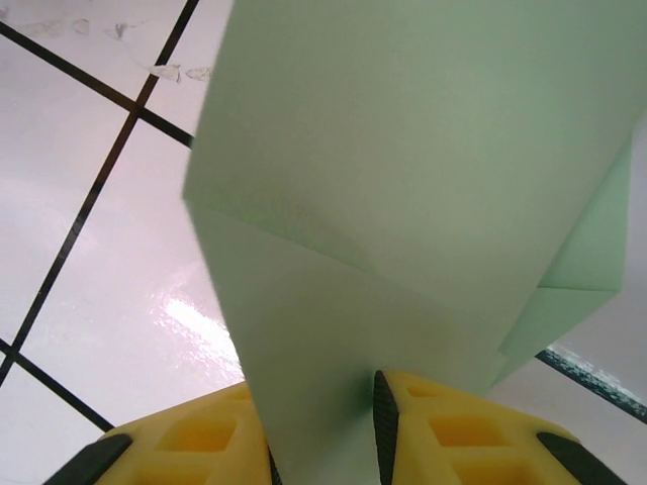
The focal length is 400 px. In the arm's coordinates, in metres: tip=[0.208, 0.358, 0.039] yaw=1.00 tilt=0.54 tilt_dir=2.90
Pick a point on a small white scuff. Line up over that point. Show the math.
Small white scuff: pixel (82, 24)
Where the gripper would land: (349, 363)
Gap right in the picture ~ -0.090 m
Gap up in the picture ~ 0.117 m
Picture right, in the arm's axes = (cos(yaw), sin(yaw)) = (cos(1.00), sin(1.00)) = (0.540, 0.841)
Picture up, in the arm's axes = (-sin(yaw), cos(yaw)) = (-0.841, 0.540)
Move = gap right * picture right + gap up * picture up = -0.090 * (0.540, 0.841) + 0.117 * (-0.841, 0.540) = (-0.147, -0.013) m
New position = tip + move = (0.208, 0.358) + (-0.147, -0.013) = (0.061, 0.345) m
Length of the move = sqrt((-0.147)**2 + (-0.013)**2) = 0.148 m
Lined up before moving (within 0.02 m)? 0.148 >= 0.02, so no
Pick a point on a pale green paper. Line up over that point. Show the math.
Pale green paper: pixel (582, 278)
Where the gripper would land: (349, 363)
Gap right in the picture ~ 0.066 m
Gap up in the picture ~ 0.025 m
Picture right, in the arm's axes = (cos(yaw), sin(yaw)) = (cos(1.00), sin(1.00)) = (0.540, 0.841)
Picture up, in the arm's axes = (-sin(yaw), cos(yaw)) = (-0.841, 0.540)
Move = gap right * picture right + gap up * picture up = 0.066 * (0.540, 0.841) + 0.025 * (-0.841, 0.540) = (0.015, 0.069) m
New position = tip + move = (0.208, 0.358) + (0.015, 0.069) = (0.223, 0.427) m
Length of the move = sqrt(0.015**2 + 0.069**2) = 0.071 m
Lined up before moving (within 0.02 m)? 0.071 >= 0.02, so no
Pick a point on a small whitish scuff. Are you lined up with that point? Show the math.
Small whitish scuff: pixel (169, 71)
Where the gripper would land: (349, 363)
Gap right in the picture ~ -0.057 m
Gap up in the picture ~ 0.096 m
Picture right, in the arm's axes = (cos(yaw), sin(yaw)) = (cos(1.00), sin(1.00)) = (0.540, 0.841)
Picture up, in the arm's axes = (-sin(yaw), cos(yaw)) = (-0.841, 0.540)
Move = gap right * picture right + gap up * picture up = -0.057 * (0.540, 0.841) + 0.096 * (-0.841, 0.540) = (-0.112, 0.004) m
New position = tip + move = (0.208, 0.358) + (-0.112, 0.004) = (0.096, 0.362) m
Length of the move = sqrt((-0.112)**2 + 0.004**2) = 0.112 m
Lined up (within 0.02 m)? 0.112 >= 0.02, so no
